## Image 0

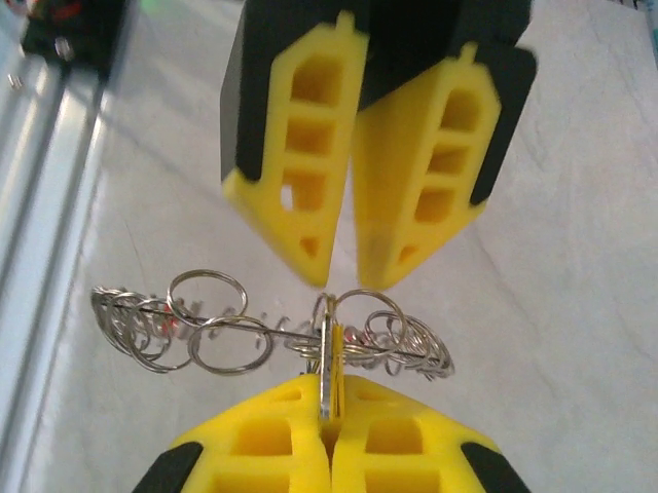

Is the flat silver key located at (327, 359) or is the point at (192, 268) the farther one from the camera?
The point at (192, 268)
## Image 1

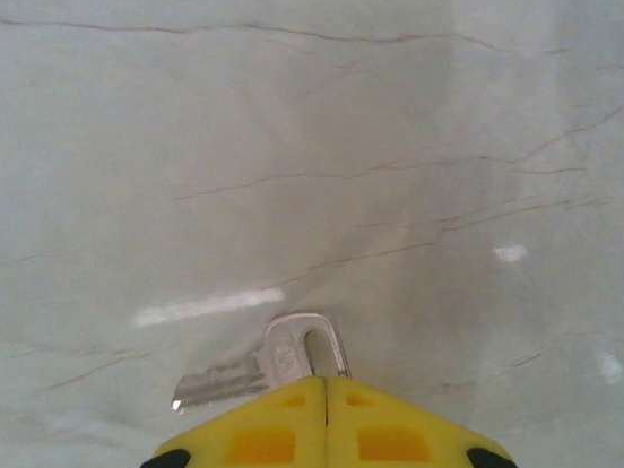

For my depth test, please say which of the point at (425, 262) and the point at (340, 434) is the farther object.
The point at (425, 262)
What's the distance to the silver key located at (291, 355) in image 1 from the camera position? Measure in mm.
111 mm
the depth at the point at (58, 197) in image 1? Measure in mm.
105 mm
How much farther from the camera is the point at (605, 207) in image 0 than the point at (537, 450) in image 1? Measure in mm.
377 mm
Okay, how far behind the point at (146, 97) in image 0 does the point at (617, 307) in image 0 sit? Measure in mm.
86 mm
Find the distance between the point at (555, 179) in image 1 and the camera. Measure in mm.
90 mm
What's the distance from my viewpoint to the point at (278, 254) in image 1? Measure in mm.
104 mm
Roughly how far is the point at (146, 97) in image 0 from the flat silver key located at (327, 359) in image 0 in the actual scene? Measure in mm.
366 mm
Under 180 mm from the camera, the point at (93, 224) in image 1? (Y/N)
Y
